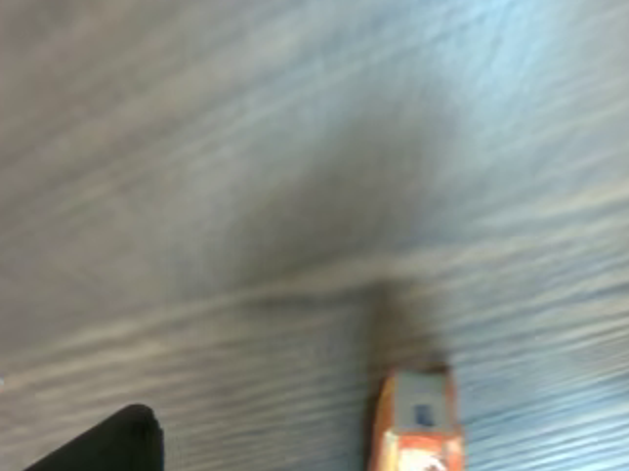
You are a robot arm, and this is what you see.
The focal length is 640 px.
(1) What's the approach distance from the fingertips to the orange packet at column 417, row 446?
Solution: 6.2 centimetres.
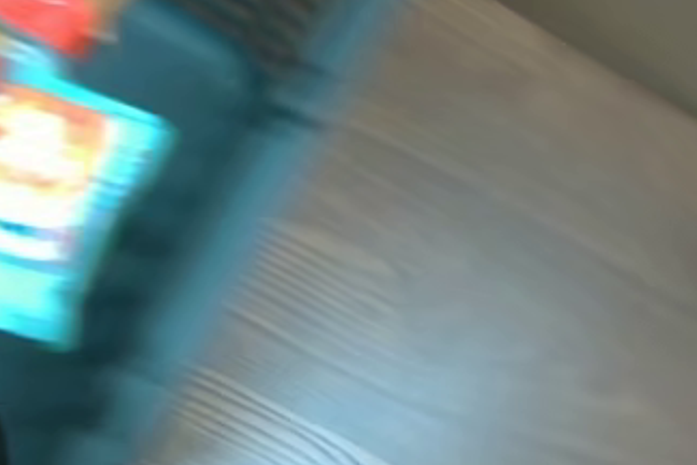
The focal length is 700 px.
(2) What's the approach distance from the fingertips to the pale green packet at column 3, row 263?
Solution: 19.5 centimetres.
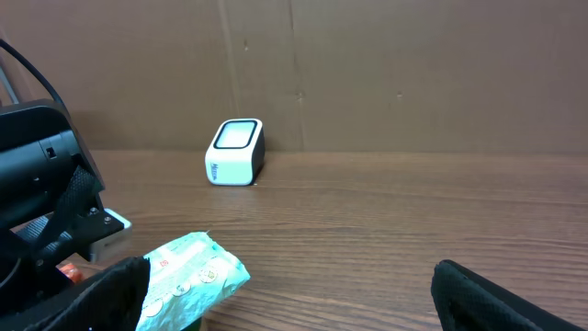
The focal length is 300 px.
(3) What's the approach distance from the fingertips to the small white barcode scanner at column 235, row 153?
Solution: 41.0 centimetres.
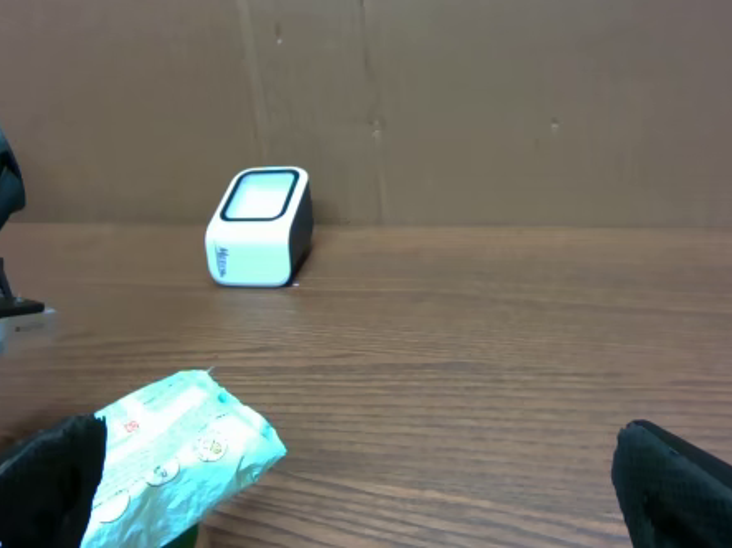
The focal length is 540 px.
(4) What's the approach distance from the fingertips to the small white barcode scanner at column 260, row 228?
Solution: 41.0 centimetres.
